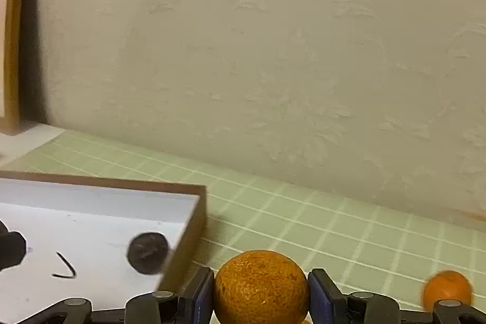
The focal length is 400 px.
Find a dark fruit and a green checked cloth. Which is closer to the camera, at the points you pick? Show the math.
Dark fruit: pixel (148, 251), depth ≈ 32.3 cm
Green checked cloth: pixel (368, 240), depth ≈ 38.4 cm
Compare the depths: 32.3 < 38.4
Answer: dark fruit
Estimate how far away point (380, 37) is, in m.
0.391
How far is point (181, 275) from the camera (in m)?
0.318
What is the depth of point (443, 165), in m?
0.412
